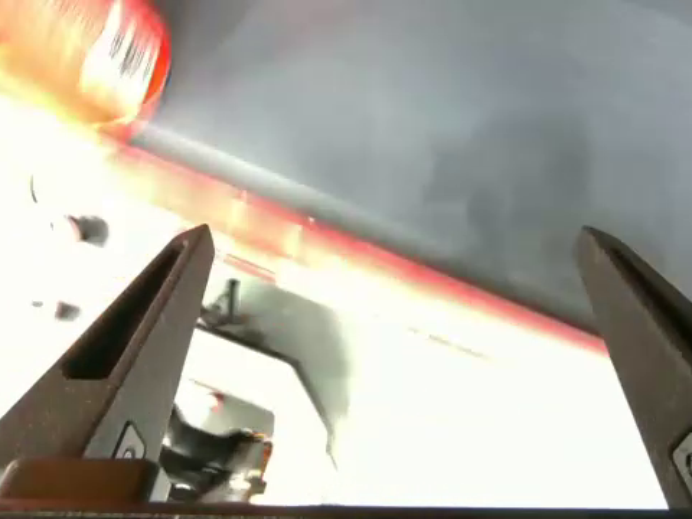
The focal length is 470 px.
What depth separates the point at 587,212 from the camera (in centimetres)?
20.2

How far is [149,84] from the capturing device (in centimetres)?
19.4

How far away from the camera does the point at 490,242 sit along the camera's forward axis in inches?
7.84

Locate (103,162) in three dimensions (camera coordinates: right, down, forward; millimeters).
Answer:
(-107, -43, 209)

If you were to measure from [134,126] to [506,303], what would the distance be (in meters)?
0.18

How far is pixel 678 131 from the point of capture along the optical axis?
20.6cm

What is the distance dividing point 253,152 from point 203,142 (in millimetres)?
22

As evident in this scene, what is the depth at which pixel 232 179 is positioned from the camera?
0.662ft

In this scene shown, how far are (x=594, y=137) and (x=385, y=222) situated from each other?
0.330 ft

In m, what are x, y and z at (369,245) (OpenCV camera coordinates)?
(0.010, -0.006, 0.199)

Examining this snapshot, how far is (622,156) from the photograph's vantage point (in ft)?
0.67

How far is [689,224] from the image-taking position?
0.20 m

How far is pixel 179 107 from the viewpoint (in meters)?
0.20

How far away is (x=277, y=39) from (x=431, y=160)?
8.7 cm

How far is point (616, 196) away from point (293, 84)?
149 millimetres

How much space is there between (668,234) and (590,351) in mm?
62

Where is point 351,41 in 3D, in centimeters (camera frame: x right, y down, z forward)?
(0.2, -9.7, 21.0)

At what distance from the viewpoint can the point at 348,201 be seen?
0.659 ft
